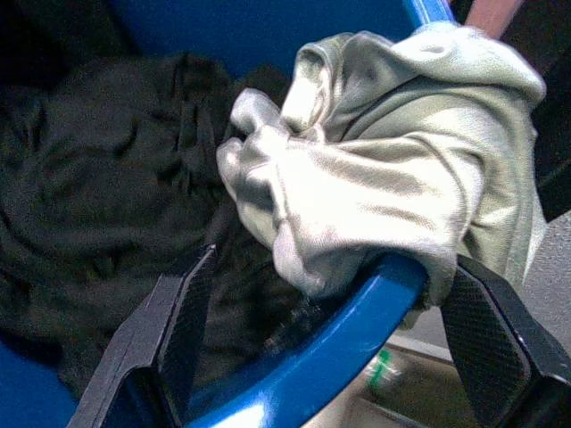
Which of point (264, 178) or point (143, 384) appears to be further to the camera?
point (264, 178)

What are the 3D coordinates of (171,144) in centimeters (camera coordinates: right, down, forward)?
(-7.2, -4.1, 23.3)

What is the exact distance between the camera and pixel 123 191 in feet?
0.695

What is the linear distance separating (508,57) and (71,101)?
22.5 centimetres

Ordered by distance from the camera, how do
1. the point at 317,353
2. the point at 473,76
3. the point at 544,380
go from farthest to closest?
the point at 473,76 → the point at 317,353 → the point at 544,380

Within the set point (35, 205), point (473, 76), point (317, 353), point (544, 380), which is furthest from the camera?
point (35, 205)

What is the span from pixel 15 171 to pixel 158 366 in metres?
0.196

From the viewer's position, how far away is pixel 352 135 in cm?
13.6

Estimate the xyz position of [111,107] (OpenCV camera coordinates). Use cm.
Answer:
(-10.6, -6.2, 22.2)

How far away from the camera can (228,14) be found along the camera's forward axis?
254 millimetres

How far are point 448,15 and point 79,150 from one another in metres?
0.201

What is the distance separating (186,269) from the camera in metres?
0.091

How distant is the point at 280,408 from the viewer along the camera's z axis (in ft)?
0.257

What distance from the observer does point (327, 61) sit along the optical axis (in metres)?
0.179

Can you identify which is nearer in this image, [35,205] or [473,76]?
[473,76]

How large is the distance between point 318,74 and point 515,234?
0.118 metres

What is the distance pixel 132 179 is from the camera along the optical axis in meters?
0.215

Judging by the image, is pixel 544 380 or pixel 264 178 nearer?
pixel 544 380

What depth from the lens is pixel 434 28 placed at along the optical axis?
12.5 centimetres

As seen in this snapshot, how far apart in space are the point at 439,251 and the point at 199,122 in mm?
192

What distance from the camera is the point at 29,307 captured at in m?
0.201

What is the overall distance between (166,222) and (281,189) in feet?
0.383

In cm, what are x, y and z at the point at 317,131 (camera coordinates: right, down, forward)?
(1.3, -3.1, 14.5)
